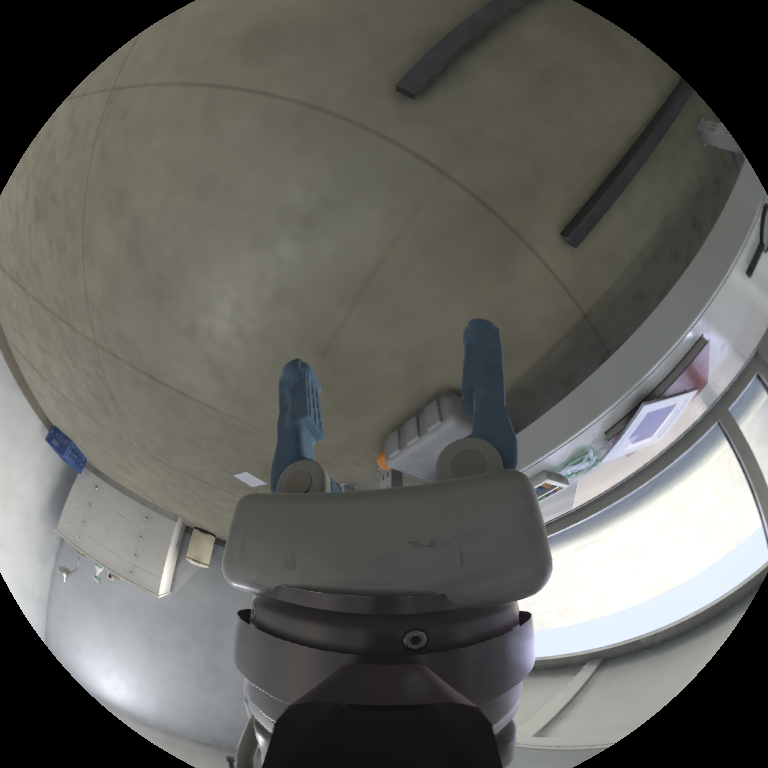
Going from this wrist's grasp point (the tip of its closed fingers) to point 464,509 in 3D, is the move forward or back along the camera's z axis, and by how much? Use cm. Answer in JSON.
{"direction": "back", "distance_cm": 8.1}

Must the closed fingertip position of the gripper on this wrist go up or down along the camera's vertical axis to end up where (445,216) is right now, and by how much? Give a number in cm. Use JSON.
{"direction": "up", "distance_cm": 18.9}

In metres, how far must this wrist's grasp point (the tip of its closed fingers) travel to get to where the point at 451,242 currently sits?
0.245

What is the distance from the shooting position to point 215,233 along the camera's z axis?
0.260 m

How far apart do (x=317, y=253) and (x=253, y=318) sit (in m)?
0.149

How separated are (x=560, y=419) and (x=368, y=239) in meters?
0.338

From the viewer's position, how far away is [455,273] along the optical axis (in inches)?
12.30

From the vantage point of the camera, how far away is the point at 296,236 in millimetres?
277

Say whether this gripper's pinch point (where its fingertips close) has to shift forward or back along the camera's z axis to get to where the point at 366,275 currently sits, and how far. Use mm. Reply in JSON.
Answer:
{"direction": "forward", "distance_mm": 196}

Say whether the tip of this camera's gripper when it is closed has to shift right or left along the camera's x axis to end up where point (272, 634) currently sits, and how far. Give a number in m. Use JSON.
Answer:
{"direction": "left", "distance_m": 0.019}

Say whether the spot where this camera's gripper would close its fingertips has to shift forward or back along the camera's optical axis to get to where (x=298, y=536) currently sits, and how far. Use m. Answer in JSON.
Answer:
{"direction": "back", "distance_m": 0.078}

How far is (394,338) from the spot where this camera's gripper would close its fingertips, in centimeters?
27.0

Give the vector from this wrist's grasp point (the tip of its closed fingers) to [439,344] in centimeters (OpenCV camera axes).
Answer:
(8.5, -4.8, 27.0)

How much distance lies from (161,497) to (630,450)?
90.97 inches

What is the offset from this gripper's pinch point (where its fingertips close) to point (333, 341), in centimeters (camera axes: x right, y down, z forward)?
(-7.9, -5.2, 26.8)

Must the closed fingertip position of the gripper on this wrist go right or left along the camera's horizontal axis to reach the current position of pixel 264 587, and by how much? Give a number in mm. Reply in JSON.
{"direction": "left", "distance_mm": 26}

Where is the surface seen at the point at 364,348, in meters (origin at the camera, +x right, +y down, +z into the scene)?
(-0.030, -0.055, 0.399)

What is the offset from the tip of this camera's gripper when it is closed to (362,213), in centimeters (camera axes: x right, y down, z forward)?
(-2.7, -19.0, 13.9)

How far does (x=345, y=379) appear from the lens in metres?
0.444

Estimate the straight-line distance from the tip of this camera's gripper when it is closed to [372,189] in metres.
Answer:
0.243
